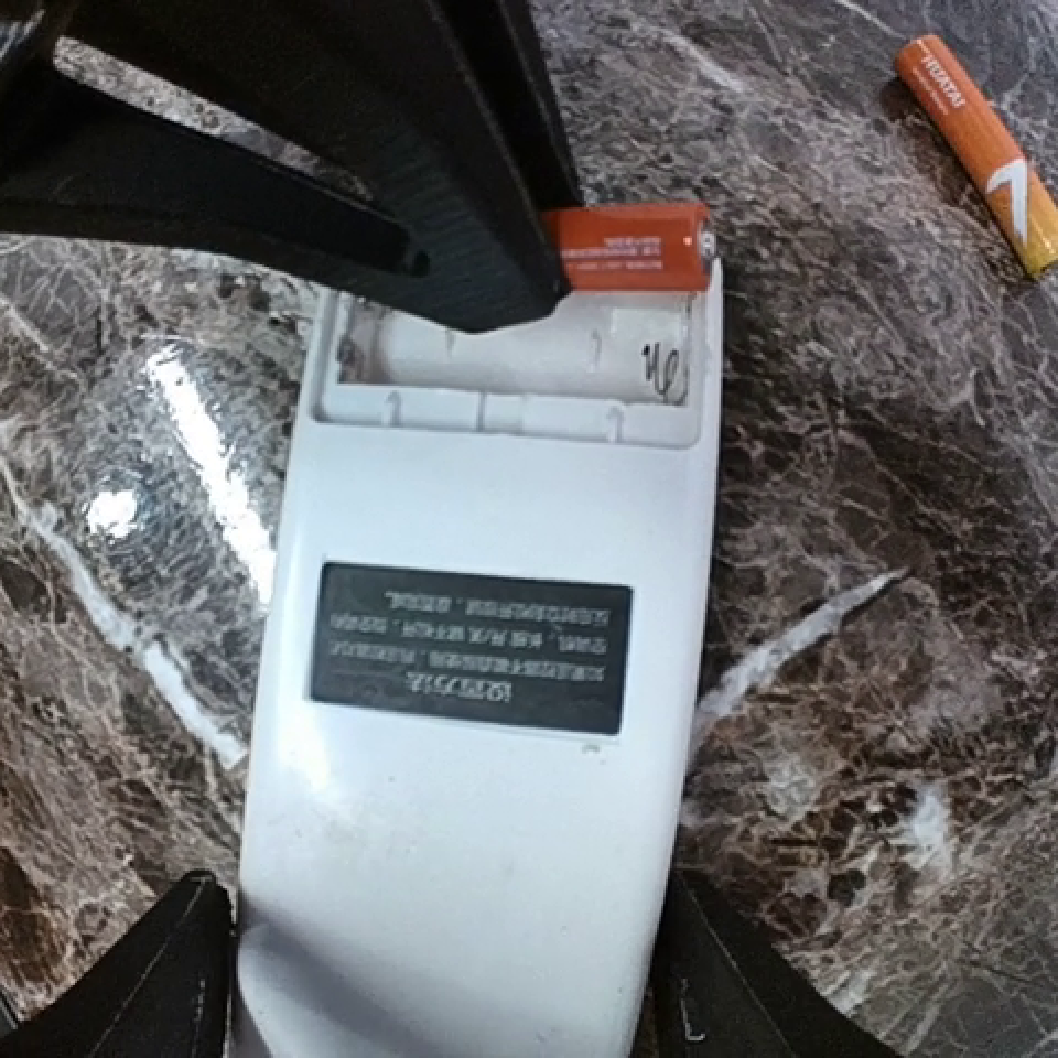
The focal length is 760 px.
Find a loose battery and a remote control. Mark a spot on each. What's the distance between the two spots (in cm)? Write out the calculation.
Loose battery: pixel (986, 155), depth ≈ 8.6 cm
Remote control: pixel (474, 818), depth ≈ 8.3 cm
Offset in the image plane ≈ 12.2 cm
Depth offset = 8.6 - 8.3 = 0.3 cm
Straight-line distance = sqrt(offset in the image plane^2 + depth offset^2) = sqrt(12.2^2 + 0.3^2) = 12.2 cm
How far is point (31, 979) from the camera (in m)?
0.117
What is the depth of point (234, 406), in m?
0.116
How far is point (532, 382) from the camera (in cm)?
9.1
